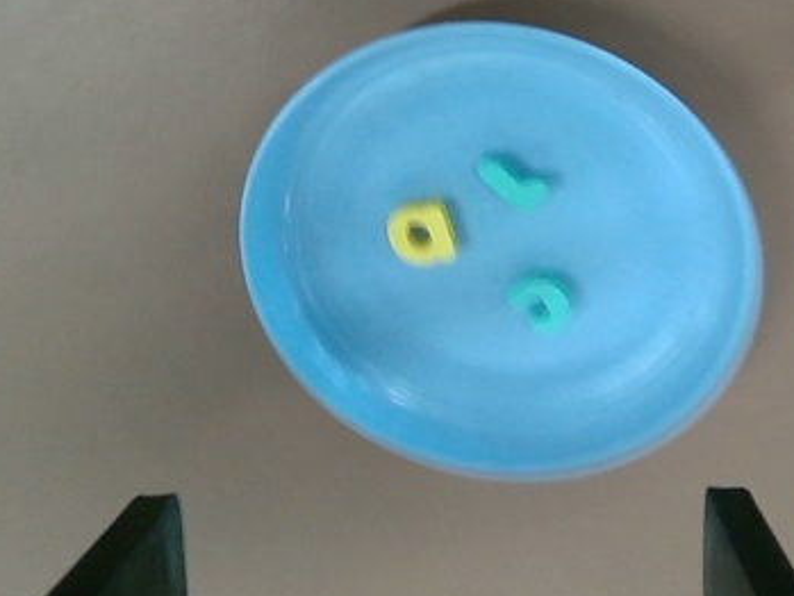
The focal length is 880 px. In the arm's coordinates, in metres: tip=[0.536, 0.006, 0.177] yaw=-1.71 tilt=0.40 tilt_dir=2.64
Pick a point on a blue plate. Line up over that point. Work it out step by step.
Blue plate: pixel (613, 374)
Going straight down, the gripper lands at: (547, 127)
Gap right in the picture: about 0.028 m
Gap up in the picture: about -0.111 m
Picture right, in the arm's axes = (cos(yaw), sin(yaw)) = (cos(-1.71), sin(-1.71)) = (-0.139, -0.990)
Picture up, in the arm's axes = (-sin(yaw), cos(yaw)) = (0.990, -0.139)
Move = gap right * picture right + gap up * picture up = 0.028 * (-0.139, -0.990) + (-0.111) * (0.990, -0.139) = (-0.114, -0.012) m
Target = tip + move = (0.536, 0.006) + (-0.114, -0.012) = (0.422, -0.006) m
Distance to move = sqrt((-0.114)^2 + (-0.012)^2) = 0.115 m
Lined up to begin with (within 0.02 m)? 0.115 >= 0.02, so no
